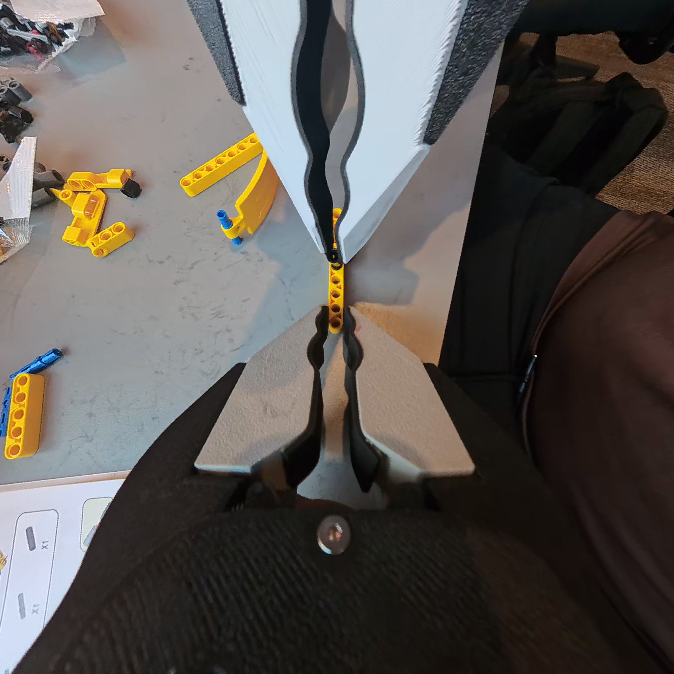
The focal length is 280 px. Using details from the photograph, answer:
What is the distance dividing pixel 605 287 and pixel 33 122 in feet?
1.335

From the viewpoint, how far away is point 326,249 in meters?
0.136

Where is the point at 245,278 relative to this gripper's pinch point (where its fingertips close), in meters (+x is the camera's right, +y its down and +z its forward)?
(-0.051, -0.018, 0.007)

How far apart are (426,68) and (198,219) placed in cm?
14.5

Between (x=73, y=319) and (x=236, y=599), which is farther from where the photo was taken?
(x=73, y=319)

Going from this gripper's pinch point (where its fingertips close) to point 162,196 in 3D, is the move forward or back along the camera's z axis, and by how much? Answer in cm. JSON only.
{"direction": "forward", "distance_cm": 2.0}

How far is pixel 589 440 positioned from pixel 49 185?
367 mm

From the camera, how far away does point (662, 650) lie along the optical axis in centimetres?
15.4

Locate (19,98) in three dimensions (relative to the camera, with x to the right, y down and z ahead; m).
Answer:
(-0.211, -0.159, 0.189)

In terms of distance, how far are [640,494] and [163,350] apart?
0.862 feet

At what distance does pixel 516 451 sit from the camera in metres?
0.068

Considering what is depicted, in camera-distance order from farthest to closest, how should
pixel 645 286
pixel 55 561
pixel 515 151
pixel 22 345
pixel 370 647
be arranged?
pixel 515 151 > pixel 645 286 > pixel 22 345 > pixel 55 561 > pixel 370 647

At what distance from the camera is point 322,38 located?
81 mm

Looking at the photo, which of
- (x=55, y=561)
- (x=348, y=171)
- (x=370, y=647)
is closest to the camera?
(x=370, y=647)

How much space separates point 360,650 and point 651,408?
0.196 meters

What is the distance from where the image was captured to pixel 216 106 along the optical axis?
0.620ft

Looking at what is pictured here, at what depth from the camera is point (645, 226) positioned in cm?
24.8

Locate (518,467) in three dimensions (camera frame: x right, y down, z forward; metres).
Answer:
(0.041, 0.030, 0.064)

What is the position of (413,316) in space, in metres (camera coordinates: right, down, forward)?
(0.041, -0.011, 0.154)

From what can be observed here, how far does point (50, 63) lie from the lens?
0.649ft

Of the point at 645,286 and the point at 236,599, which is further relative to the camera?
the point at 645,286

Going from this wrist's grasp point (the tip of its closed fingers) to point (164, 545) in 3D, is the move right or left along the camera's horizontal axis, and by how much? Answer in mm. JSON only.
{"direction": "left", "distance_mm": 29}

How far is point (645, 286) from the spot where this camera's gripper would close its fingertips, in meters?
0.192

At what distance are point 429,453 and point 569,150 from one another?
734 millimetres

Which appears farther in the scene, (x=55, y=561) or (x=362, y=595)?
(x=55, y=561)

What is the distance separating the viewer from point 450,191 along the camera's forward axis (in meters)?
0.172

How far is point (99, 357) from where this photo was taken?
14.9 cm
